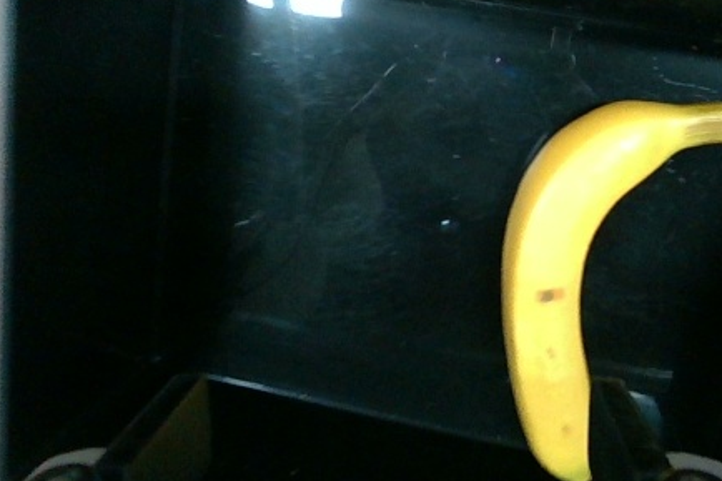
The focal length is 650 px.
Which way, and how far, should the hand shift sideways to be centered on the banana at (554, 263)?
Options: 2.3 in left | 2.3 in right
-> 2.3 in right
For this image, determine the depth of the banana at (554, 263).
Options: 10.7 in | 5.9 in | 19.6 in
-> 10.7 in
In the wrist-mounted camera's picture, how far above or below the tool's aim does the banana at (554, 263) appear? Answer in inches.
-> 0.5 in up
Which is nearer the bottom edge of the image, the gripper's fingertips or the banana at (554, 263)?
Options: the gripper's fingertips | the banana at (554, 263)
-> the gripper's fingertips
